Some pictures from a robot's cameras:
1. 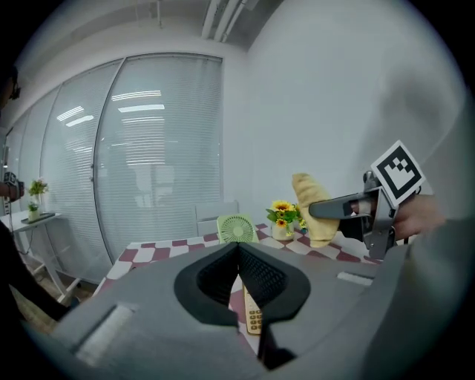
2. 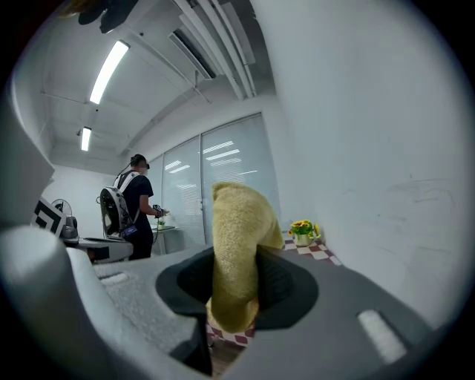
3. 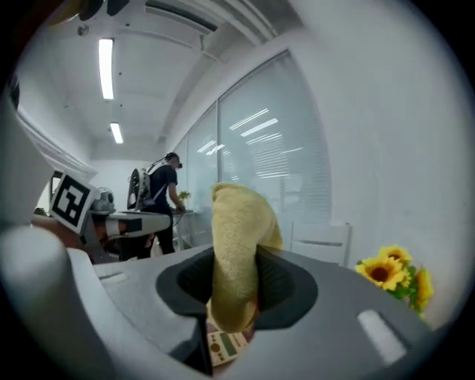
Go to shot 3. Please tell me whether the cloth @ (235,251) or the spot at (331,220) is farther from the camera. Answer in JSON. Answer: {"value": "spot at (331,220)"}
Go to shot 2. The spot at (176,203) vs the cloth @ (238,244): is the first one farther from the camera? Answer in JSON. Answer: {"value": true}
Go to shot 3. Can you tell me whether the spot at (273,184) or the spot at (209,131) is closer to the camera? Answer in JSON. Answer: {"value": "spot at (273,184)"}
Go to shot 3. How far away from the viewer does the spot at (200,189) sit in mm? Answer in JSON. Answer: {"value_mm": 1695}
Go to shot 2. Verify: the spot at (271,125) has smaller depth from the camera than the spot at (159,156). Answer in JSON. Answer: {"value": true}
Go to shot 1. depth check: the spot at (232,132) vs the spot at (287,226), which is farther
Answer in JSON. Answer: {"value": "spot at (232,132)"}
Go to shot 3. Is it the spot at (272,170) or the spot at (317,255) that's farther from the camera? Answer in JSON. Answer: {"value": "spot at (272,170)"}
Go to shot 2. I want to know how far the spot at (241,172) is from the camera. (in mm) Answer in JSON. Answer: {"value_mm": 1475}
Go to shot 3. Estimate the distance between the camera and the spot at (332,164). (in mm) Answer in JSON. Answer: {"value_mm": 518}
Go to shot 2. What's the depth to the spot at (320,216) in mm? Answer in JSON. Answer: {"value_mm": 632}
